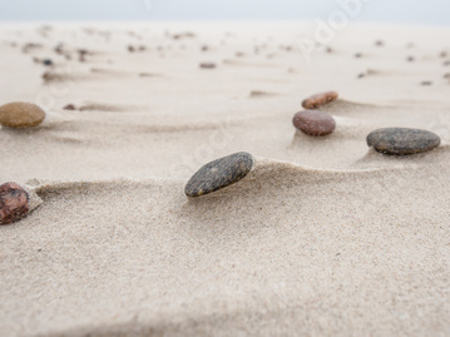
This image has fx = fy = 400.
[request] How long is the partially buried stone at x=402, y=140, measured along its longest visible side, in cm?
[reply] 4 centimeters.
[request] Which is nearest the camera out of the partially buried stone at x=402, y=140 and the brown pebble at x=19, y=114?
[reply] The partially buried stone.
